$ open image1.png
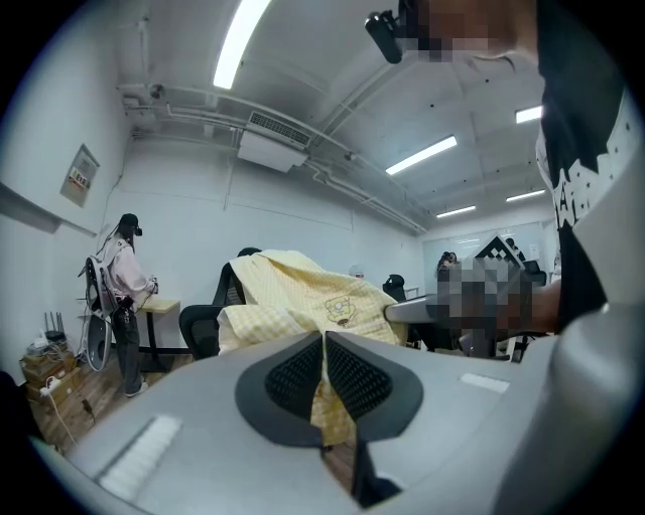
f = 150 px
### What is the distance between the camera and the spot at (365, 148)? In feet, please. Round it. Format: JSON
{"estimate_ft": 9}

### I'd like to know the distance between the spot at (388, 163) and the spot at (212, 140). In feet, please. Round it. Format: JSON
{"estimate_ft": 12}

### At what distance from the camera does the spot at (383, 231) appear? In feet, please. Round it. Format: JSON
{"estimate_ft": 14}

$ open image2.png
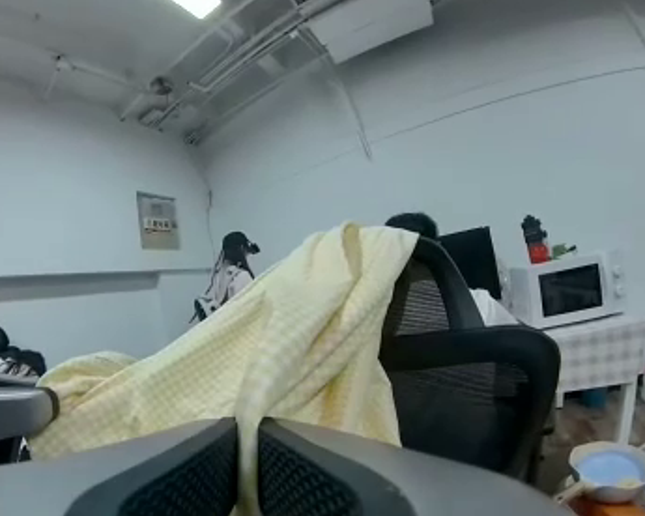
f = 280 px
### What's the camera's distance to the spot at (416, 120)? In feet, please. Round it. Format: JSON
{"estimate_ft": 7}

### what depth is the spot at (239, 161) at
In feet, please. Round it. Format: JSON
{"estimate_ft": 9}

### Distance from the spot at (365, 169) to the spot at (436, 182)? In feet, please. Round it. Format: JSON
{"estimate_ft": 2}

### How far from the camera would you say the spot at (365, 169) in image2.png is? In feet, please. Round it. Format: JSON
{"estimate_ft": 8}

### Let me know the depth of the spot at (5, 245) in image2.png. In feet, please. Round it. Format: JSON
{"estimate_ft": 4}

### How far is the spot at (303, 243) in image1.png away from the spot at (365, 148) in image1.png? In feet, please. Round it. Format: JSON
{"estimate_ft": 8}

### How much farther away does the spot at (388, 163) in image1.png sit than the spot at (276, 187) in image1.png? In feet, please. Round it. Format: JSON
{"estimate_ft": 2}

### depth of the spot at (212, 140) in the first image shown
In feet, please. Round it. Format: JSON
{"estimate_ft": 6}

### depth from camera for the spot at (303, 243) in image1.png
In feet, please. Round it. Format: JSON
{"estimate_ft": 9}

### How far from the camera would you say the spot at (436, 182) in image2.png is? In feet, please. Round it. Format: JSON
{"estimate_ft": 7}

